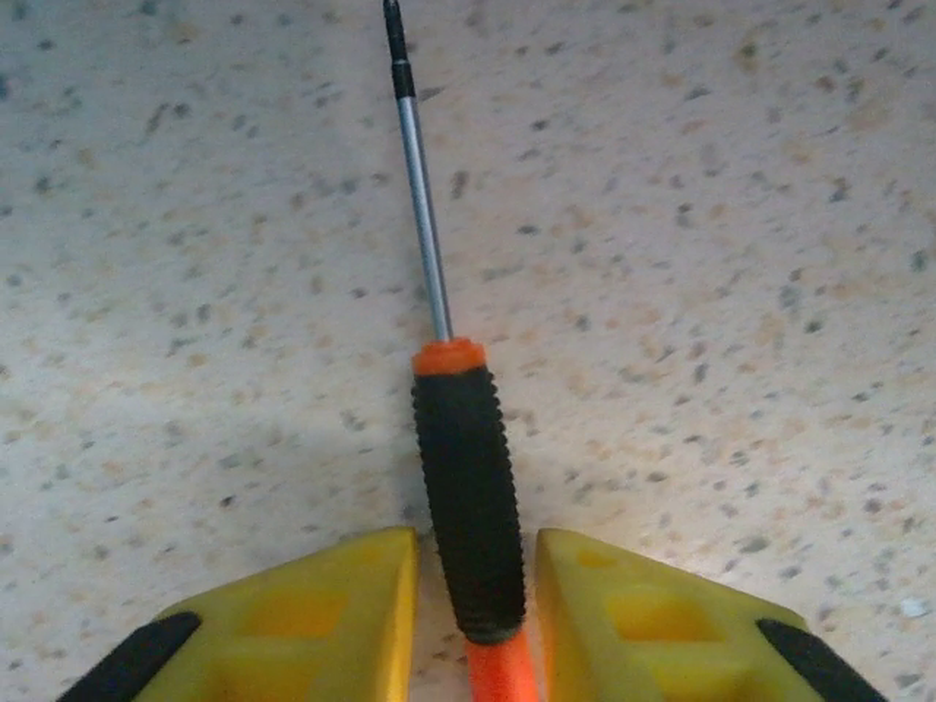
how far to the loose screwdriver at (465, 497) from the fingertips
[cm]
approximately 1.9 cm
